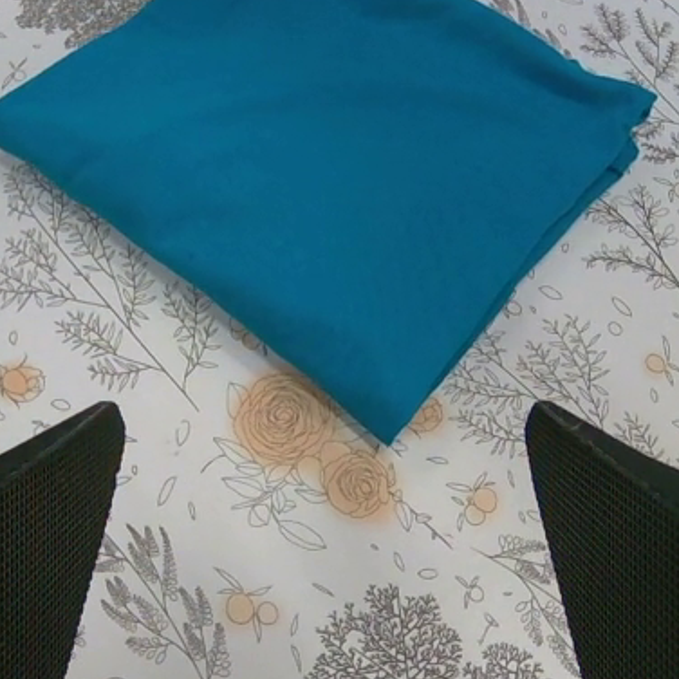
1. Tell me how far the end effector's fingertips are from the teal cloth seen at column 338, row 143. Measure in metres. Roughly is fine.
0.20
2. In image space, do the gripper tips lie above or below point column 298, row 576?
above
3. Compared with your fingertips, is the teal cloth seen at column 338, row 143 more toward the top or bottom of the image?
top
